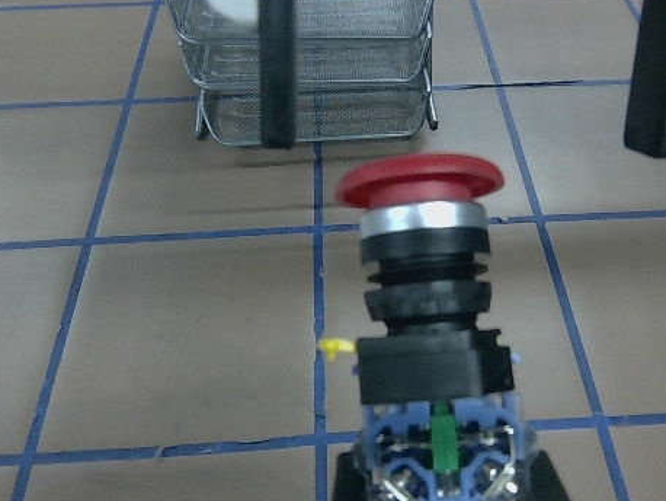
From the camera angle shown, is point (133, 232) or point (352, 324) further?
point (133, 232)

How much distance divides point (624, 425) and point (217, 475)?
0.343 metres

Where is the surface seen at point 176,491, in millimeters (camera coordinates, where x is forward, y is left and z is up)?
(547, 123, -191)

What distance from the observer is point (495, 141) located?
80.4cm

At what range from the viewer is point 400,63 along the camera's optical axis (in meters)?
0.736

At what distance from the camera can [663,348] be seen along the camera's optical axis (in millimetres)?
606

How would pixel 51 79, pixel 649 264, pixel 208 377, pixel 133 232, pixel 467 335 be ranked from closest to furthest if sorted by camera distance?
pixel 467 335, pixel 208 377, pixel 649 264, pixel 133 232, pixel 51 79

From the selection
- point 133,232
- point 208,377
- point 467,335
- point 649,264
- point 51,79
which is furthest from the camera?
point 51,79

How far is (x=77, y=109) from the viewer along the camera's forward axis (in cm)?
87.4

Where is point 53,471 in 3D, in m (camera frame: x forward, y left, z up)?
(0.565, 0.225, -0.178)

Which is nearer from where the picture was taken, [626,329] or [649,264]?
[626,329]

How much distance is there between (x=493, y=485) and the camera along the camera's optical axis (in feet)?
0.438

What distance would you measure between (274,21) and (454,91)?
755mm

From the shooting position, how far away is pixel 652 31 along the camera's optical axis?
154mm

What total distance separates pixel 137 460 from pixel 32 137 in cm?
46.0

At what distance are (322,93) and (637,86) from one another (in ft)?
2.338

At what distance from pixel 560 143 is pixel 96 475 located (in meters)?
0.607

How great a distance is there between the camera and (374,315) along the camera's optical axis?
0.148 meters

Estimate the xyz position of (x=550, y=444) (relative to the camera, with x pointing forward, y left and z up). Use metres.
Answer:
(0.552, -0.182, -0.163)

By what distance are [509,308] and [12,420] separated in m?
0.454

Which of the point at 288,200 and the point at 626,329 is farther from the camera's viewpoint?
the point at 288,200

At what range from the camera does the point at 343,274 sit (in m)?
0.682

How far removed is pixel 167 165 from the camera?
800mm
